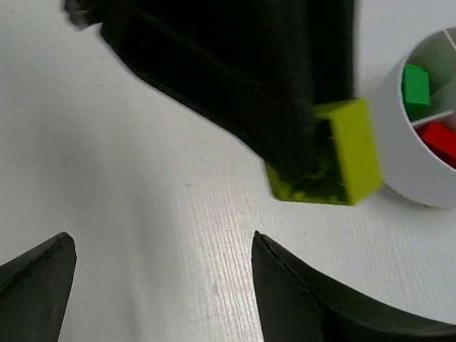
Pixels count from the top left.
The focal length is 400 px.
Question: To hold on to the green lego located at 416,97 for as long as possible while panning, which way should the camera go, right or left?
Answer: Right

Question: When listing objects in order starting from the image's left edge, does the green lego located at 416,97 come before or after the gripper?
Answer: After

